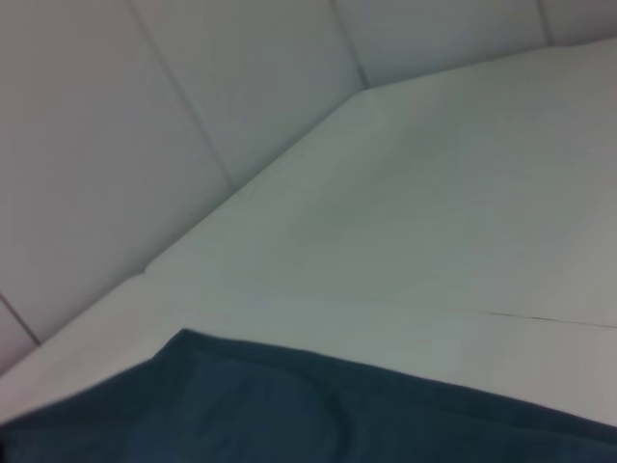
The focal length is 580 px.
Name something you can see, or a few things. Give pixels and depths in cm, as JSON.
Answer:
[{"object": "pale panelled wall", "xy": [146, 116], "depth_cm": 85.2}]

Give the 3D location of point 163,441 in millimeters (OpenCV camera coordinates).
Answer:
(-116, 160, 455)

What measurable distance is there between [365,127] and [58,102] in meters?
0.454

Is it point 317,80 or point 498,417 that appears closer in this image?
point 498,417

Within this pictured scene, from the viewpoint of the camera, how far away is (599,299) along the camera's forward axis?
39.9 cm

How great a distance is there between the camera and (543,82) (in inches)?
30.60

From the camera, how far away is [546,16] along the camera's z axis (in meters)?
0.849

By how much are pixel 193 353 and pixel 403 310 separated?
8.14 inches

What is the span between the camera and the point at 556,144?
61.7cm

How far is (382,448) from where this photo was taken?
36.6cm

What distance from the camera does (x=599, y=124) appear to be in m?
0.613

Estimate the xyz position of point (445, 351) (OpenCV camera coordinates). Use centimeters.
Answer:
(9.4, 8.4, 41.8)

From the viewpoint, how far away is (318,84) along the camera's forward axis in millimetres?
1084

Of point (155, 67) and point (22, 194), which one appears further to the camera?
point (155, 67)

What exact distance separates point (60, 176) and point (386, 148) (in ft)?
1.450

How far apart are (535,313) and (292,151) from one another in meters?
0.657

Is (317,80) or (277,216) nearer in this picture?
(277,216)

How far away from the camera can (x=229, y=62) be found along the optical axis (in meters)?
0.943
